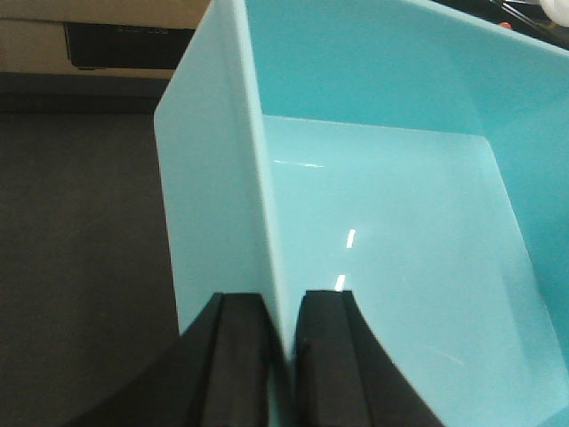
Q1. Find the depth of the spot at pixel 436,146.
A1. 29.9 cm

Q2. which is deeper the blue bin at pixel 383,231 or the box at pixel 106,36
A2. the box

Q3. is the spot at pixel 342,125 more distant from the lens than the spot at pixel 338,269
Write 1 for yes and 0 for no.
A3. 1

